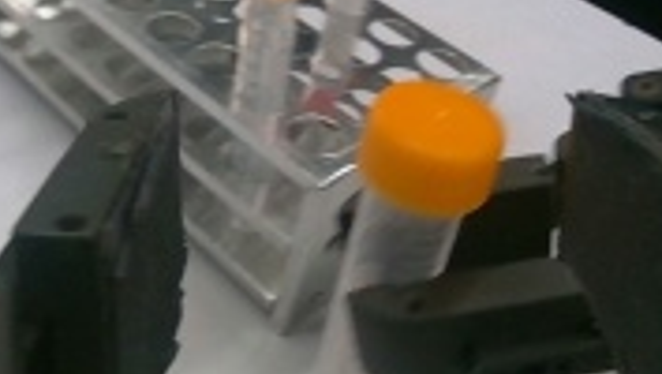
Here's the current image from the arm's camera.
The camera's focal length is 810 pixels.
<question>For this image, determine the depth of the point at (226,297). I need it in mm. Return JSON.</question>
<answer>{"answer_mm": 295}</answer>
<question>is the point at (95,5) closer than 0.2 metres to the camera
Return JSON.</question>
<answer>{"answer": false}</answer>
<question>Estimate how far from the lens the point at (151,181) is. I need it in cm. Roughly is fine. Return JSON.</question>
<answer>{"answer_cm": 9}</answer>
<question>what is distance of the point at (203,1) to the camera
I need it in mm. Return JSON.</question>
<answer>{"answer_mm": 299}</answer>
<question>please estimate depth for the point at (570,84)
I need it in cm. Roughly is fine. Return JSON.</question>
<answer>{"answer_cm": 45}</answer>
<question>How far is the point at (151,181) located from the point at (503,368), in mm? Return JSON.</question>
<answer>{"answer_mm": 70}</answer>
